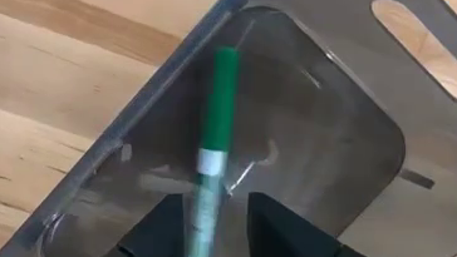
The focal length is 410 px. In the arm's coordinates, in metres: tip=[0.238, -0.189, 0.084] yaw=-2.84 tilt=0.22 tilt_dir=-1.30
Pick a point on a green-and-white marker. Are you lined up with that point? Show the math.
Green-and-white marker: at (206, 184)
Where the gripper would land: (201, 155)
Offset right in the image ≈ 0.003 m
Offset up in the image ≈ -0.014 m
Image right, in the arm's axes = (cos(yaw), sin(yaw)) = (cos(-2.84), sin(-2.84)) = (-0.955, -0.297)
Image up, in the arm's axes = (-sin(yaw), cos(yaw)) = (0.297, -0.955)
Move = offset right × image right + offset up × image up = 0.003 × (-0.955, -0.297) + (-0.014) × (0.297, -0.955) = (-0.007, 0.012) m
New position = tip + move = (0.238, -0.189) + (-0.007, 0.012) = (0.231, -0.177) m
Distance to move = √((-0.007)² + 0.012²) = 0.014 m
Lined up (within 0.02 m)? 0.014 < 0.02, so yes
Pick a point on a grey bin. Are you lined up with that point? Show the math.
Grey bin: at (324, 138)
Where the gripper would land: (201, 155)
Offset right in the image ≈ 0.063 m
Offset up in the image ≈ 0.005 m
Image right, in the arm's axes = (cos(yaw), sin(yaw)) = (cos(-2.84), sin(-2.84)) = (-0.955, -0.297)
Image up, in the arm's axes = (-sin(yaw), cos(yaw)) = (0.297, -0.955)
Move = offset right × image right + offset up × image up = 0.063 × (-0.955, -0.297) + 0.005 × (0.297, -0.955) = (-0.059, -0.023) m
New position = tip + move = (0.238, -0.189) + (-0.059, -0.023) = (0.179, -0.212) m
Distance to move = √((-0.059)² + (-0.023)²) = 0.063 m
Lined up (within 0.02 m)? 0.063 ≥ 0.02, so no
